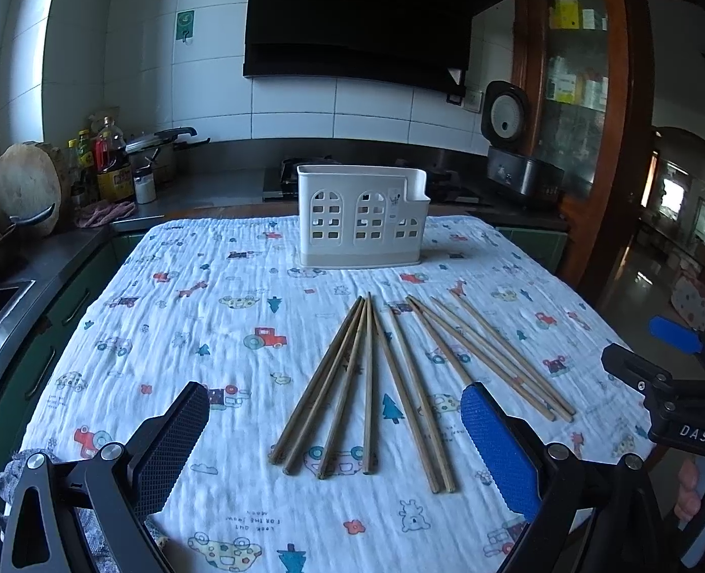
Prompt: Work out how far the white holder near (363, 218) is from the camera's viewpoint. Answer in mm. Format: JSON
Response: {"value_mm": 433}

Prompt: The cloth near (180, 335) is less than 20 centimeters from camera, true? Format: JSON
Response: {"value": false}

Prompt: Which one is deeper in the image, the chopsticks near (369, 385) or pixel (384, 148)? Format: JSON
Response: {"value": "pixel (384, 148)"}

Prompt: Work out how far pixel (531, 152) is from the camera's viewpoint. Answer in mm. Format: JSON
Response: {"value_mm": 1183}

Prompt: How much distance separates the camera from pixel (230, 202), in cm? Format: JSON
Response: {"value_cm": 75.3}

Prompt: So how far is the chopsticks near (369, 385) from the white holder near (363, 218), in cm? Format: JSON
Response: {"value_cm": 24.4}

